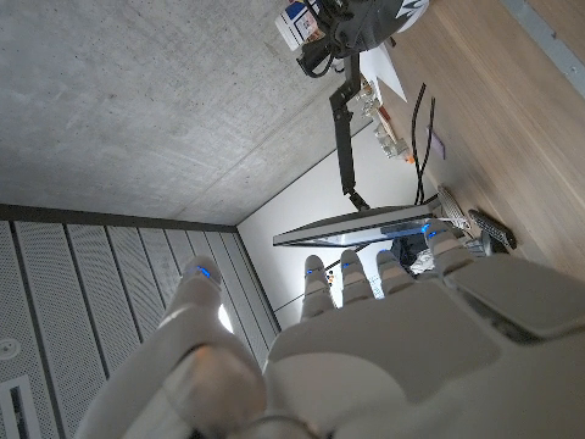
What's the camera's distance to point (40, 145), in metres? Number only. 1.113
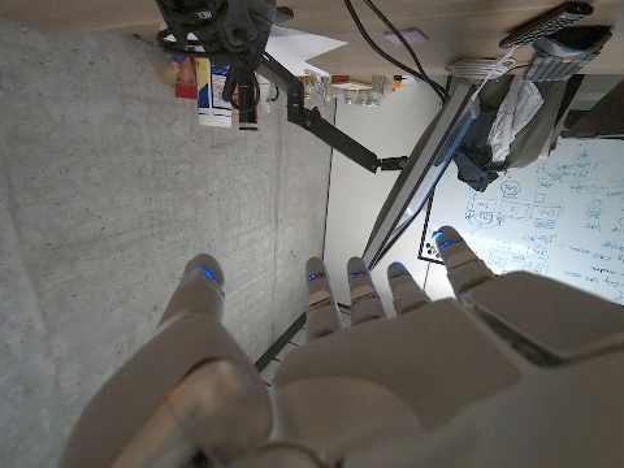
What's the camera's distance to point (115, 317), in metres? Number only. 0.983
